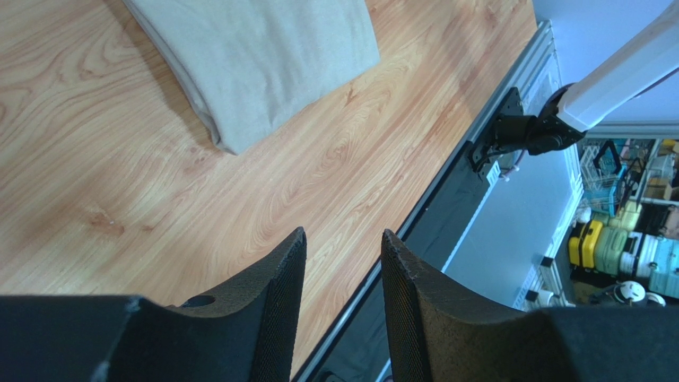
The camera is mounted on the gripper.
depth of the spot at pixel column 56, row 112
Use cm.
24.4 cm
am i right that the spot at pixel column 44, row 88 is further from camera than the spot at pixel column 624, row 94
no
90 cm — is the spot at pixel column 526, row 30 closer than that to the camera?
yes
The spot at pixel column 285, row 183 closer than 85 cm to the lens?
yes
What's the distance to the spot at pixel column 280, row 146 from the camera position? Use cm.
36.5 cm
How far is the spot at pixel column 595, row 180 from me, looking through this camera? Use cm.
344.8 cm
